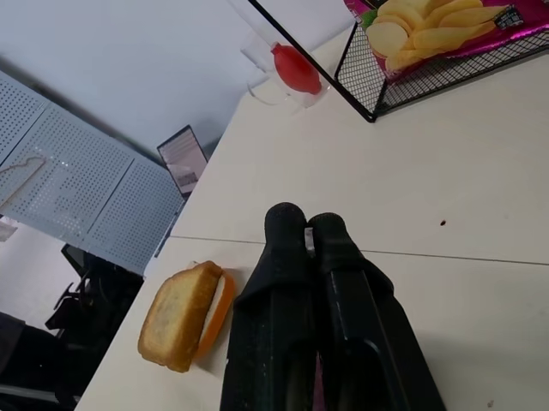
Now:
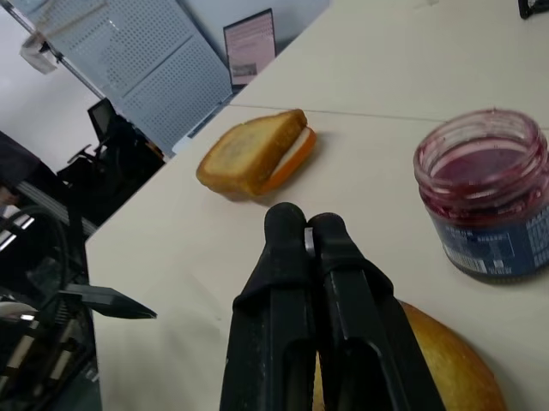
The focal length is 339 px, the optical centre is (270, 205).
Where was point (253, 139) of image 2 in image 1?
[177, 301]
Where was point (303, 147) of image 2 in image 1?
[221, 301]
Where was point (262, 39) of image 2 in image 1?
[190, 151]
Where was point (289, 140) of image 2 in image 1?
[208, 297]
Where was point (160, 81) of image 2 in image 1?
[116, 210]
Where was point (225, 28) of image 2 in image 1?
[158, 148]
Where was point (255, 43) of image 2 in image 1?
[186, 155]
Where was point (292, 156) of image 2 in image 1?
[214, 314]
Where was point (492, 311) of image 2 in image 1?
out of view
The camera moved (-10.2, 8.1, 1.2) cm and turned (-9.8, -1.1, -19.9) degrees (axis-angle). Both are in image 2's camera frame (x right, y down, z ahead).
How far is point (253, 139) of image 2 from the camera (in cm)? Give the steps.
In image 1: (177, 301)
Lens distortion: small
With the camera's turn undone = (177, 301) rotated by (9.8, 1.1, 19.9) degrees = (170, 207)
Disparity in x = 170 − 253 = -83 px
Pixels from centre = 170 − 270 = -100 px
Depth = (focal length × move right − pixels from centre × move ahead) ÷ disparity = (339 × (-10.2) − (-100) × 1.2) ÷ (-83) = (-3457.8 − (-120)) ÷ (-83) = -3337.8 ÷ (-83) = 40.2 cm
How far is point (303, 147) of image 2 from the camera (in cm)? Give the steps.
In image 1: (221, 301)
Lens distortion: small
With the camera's turn undone = (221, 301) rotated by (9.8, 1.1, 19.9) degrees = (210, 221)
Disparity in x = 210 − 303 = -93 px
Pixels from centre = 210 − 270 = -60 px
Depth = (focal length × move right − pixels from centre × move ahead) ÷ disparity = (339 × (-10.2) − (-60) × 1.2) ÷ (-93) = (-3457.8 − (-72)) ÷ (-93) = -3385.8 ÷ (-93) = 36.4 cm
